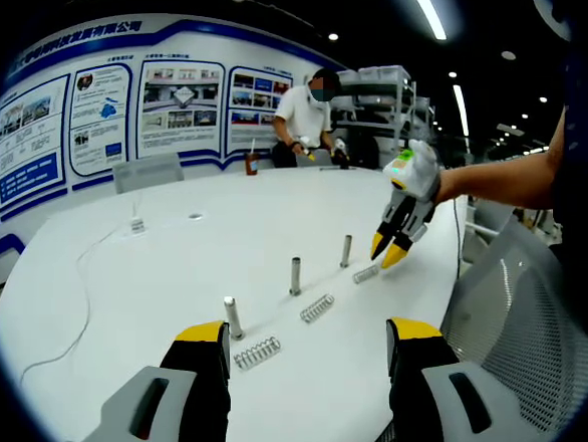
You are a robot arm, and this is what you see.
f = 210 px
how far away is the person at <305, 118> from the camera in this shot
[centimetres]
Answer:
141.5 cm
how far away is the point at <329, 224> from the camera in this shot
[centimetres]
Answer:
54.9 cm
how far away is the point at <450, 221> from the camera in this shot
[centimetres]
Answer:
64.8 cm
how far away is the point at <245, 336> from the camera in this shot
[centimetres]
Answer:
21.9 cm
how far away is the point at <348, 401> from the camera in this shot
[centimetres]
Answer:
14.3 cm
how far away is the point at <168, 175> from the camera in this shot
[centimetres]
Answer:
102.2 cm
